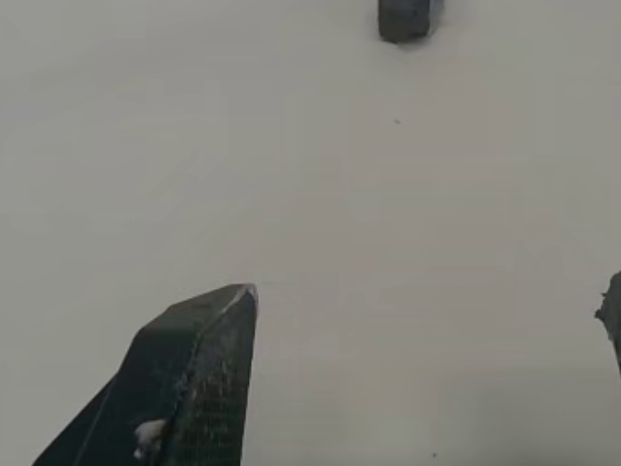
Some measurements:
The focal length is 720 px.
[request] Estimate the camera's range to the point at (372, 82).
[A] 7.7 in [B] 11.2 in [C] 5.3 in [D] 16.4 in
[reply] A
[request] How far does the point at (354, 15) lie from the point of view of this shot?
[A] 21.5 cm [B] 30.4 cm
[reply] A
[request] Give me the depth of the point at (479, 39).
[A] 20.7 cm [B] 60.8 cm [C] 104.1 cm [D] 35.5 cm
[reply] A
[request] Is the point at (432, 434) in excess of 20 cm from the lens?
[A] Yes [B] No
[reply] B
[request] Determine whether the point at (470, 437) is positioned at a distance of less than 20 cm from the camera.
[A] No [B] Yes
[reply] B
